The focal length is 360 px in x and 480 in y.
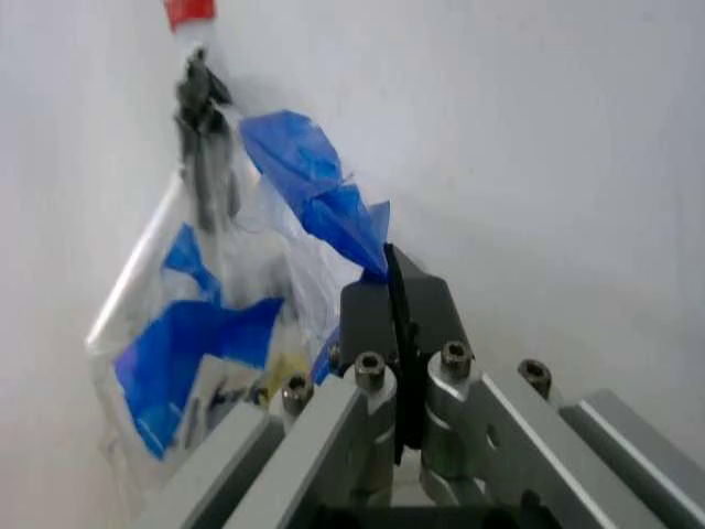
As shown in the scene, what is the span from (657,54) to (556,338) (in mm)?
185

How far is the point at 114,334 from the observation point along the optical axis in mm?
370

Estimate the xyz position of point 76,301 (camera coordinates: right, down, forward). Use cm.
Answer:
(-36.7, 3.5, 48.0)

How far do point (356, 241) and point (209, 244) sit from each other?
0.924 feet

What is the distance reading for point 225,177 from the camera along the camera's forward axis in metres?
0.36

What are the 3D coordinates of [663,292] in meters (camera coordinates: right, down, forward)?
(0.260, 0.016, 0.294)

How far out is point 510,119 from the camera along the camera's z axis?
311 millimetres

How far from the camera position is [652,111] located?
0.926ft

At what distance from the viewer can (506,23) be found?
0.995ft

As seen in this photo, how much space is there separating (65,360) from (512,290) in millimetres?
579

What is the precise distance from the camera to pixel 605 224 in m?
0.30

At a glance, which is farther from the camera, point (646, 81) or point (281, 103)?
point (281, 103)

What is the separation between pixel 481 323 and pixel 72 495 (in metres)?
0.61

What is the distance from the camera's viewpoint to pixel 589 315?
1.020 ft

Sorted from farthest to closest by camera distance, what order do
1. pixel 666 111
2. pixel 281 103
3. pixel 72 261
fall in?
1. pixel 72 261
2. pixel 281 103
3. pixel 666 111

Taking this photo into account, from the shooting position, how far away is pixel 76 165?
1.484 ft

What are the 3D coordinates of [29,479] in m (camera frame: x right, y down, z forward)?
(-0.493, 0.247, 0.550)

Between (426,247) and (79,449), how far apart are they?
53.4cm

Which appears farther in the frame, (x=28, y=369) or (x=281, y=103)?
(x=28, y=369)

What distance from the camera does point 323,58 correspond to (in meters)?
0.35

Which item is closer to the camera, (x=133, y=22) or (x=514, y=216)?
(x=514, y=216)

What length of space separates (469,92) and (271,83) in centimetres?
19.5

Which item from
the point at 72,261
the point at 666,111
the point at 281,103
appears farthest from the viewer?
the point at 72,261
